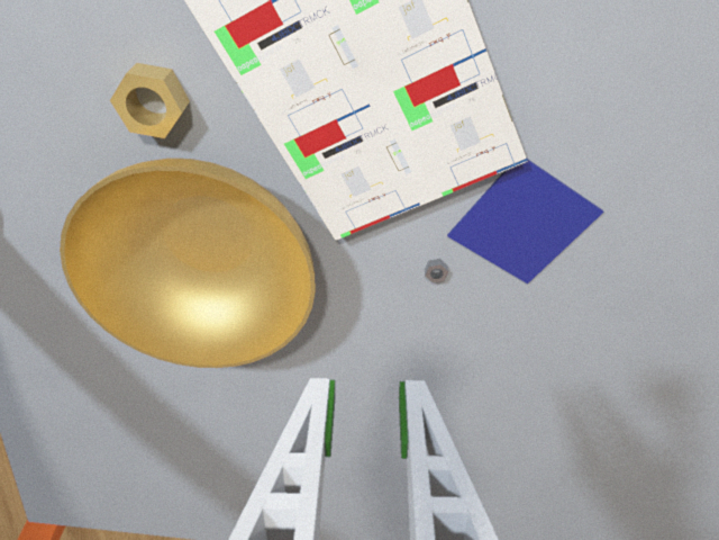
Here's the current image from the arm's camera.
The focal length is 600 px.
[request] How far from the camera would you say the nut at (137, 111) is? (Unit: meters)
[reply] 0.384 meters
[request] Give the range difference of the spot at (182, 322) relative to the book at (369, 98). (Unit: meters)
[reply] 0.102 meters
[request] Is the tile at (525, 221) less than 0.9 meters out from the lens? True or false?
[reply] true
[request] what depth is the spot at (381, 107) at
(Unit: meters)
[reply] 0.371 meters
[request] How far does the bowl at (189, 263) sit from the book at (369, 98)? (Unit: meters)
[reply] 0.197 meters
